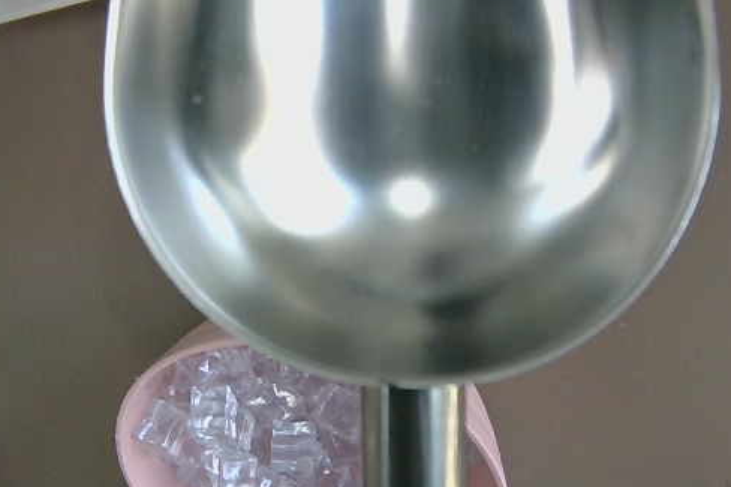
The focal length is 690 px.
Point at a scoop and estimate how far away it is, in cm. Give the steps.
Pixel: (412, 129)
Endpoints: (141, 233), (680, 233)
Apparent span = 680 − 141 = 539 px
Actual span ≈ 9.8 cm
Distance = focal length × actual span ÷ apparent span = 690 × 9.8 ÷ 539 = 12.5 cm
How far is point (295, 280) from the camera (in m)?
0.127
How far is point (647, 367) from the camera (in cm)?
37.5
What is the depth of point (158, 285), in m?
0.417
